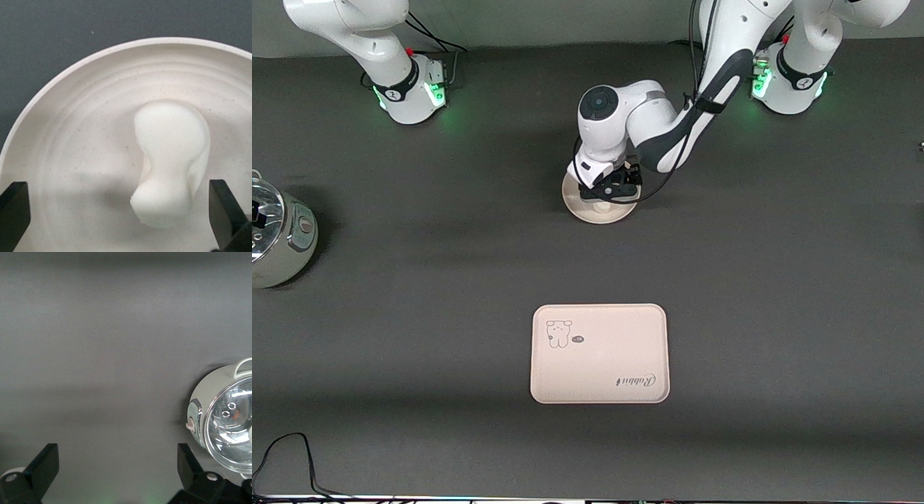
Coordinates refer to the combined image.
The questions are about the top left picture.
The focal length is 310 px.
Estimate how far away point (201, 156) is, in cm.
17.9
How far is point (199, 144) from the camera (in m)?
0.176
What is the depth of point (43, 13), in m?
0.184
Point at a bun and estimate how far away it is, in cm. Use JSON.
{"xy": [171, 160], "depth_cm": 17.7}
